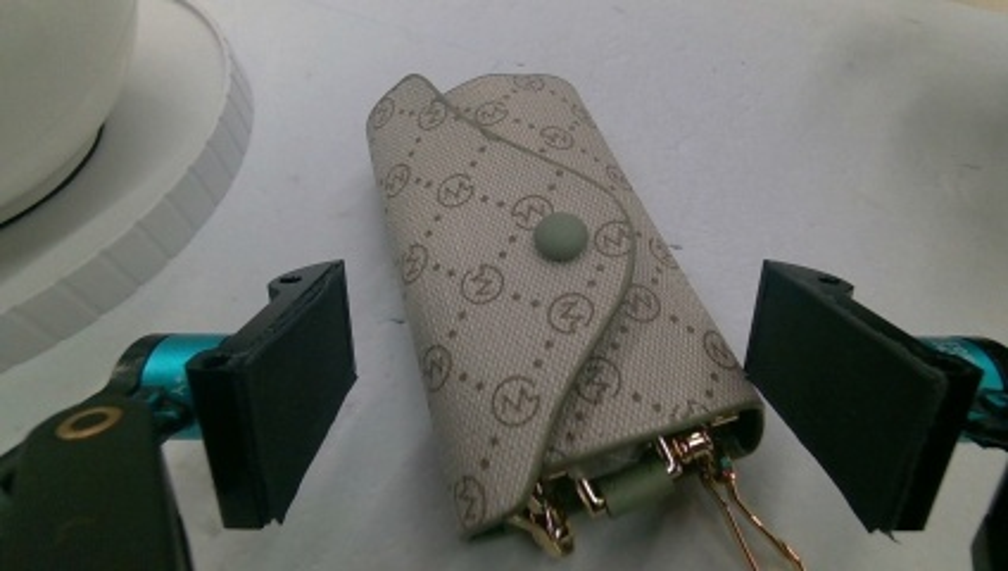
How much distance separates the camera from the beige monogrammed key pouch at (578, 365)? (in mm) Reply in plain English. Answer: The camera sees the beige monogrammed key pouch at (578, 365) at a depth of 88 mm.
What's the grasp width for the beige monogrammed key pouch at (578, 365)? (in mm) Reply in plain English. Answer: Measured across, the beige monogrammed key pouch at (578, 365) comes to 57 mm.
